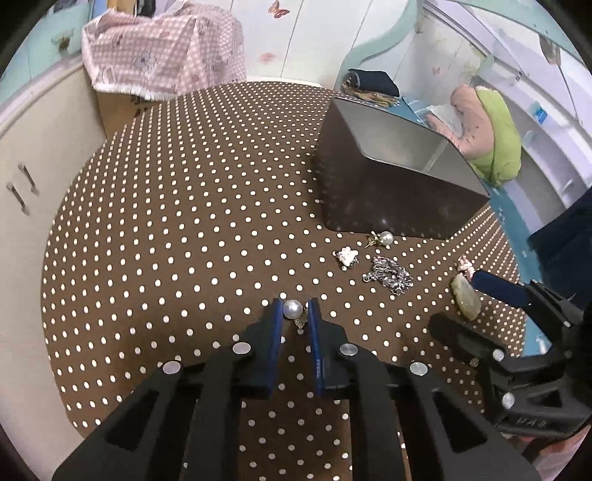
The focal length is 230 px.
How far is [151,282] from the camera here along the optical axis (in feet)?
0.393

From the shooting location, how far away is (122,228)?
0.433 feet

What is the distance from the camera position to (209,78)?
63.0 centimetres

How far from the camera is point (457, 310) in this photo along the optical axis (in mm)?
159

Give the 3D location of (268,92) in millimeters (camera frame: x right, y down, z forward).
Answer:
(-45, -243, 296)

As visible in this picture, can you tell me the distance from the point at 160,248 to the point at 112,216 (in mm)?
59

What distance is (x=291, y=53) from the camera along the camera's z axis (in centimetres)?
106.5

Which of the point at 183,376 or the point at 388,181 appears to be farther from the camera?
the point at 388,181

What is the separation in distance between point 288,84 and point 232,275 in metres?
0.366

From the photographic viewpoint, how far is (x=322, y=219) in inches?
6.90

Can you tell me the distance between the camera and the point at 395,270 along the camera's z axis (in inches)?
6.45

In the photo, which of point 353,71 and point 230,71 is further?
point 353,71

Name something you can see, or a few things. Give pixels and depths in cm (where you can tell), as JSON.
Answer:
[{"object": "pink checked cloth", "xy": [163, 48]}, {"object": "brown dotted tablecloth", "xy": [177, 229], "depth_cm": 14.3}, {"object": "white charm", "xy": [347, 256], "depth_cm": 15.3}, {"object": "pearl earring", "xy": [292, 308], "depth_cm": 12.9}, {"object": "silver chain", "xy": [391, 276]}]

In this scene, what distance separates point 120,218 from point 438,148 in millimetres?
315

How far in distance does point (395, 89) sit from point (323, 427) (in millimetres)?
1614

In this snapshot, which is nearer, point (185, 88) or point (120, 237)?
point (120, 237)

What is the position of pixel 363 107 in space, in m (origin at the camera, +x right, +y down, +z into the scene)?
(0.058, -0.125, 0.169)

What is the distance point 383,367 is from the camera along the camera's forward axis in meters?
0.069
